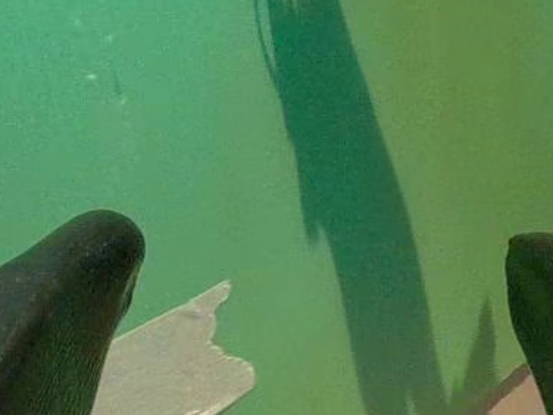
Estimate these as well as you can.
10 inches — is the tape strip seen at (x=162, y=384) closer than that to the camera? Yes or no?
Yes.

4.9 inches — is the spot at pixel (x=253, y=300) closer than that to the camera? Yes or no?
No.

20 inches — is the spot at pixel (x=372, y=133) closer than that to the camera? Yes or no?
Yes.

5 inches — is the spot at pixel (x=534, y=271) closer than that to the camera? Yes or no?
Yes.

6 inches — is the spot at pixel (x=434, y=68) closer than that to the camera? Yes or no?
No.

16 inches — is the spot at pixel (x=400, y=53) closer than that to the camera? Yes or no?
Yes.

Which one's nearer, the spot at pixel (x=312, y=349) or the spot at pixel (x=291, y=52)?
spot at pixel (x=291, y=52)

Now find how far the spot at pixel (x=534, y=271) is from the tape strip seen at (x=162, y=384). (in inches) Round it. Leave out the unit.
5

